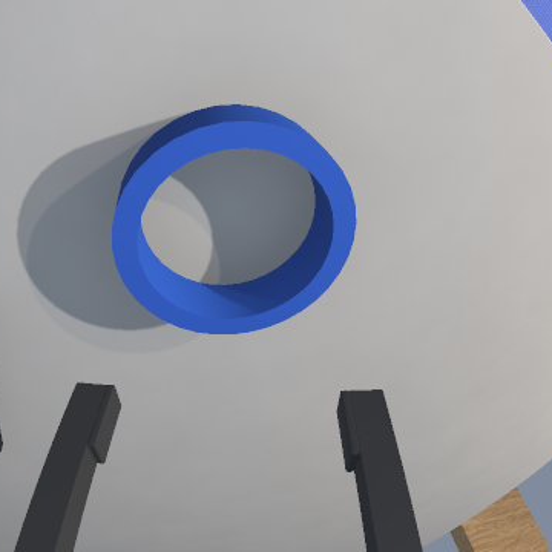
Compute the depth of the roll of tape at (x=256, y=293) in camera coordinates. (in cm)
Answer:
19.2 centimeters
Moving forward 4.2 centimeters along where it's aimed, does the hand stay short of the surface at (x=187, y=365)?
Answer:
yes
Is the separation between the surface at (x=371, y=175) and the tool tip below 25 centimeters?
Answer:
yes
Is the gripper currently to the right of the surface at (x=83, y=115), so that it must move left?
Answer:
yes
